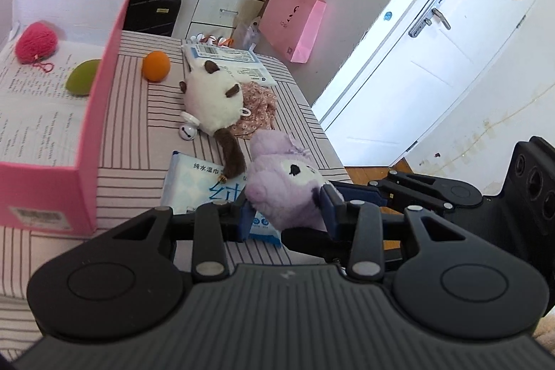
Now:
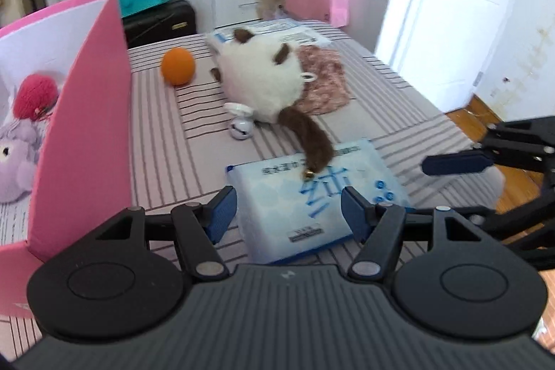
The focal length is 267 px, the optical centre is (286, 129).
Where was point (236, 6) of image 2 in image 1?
[218, 9]
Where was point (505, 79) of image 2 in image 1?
[437, 154]
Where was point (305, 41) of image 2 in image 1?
[256, 78]
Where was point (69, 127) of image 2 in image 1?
[94, 105]
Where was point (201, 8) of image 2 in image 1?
[187, 0]
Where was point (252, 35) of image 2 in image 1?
[217, 68]
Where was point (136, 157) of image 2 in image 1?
[108, 127]
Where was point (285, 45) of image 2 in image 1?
[237, 86]
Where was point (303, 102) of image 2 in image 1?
[236, 127]
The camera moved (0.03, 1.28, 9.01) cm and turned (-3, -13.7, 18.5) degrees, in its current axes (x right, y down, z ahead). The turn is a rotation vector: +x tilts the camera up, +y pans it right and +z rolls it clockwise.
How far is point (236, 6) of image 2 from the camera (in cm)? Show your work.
Match in image 1: (218, 9)
Lens distortion: too large to triangulate
Depth ≈ 113.2 cm
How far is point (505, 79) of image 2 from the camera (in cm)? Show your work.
Match in image 1: (437, 154)
Lens distortion: too large to triangulate
Depth ≈ 115.0 cm
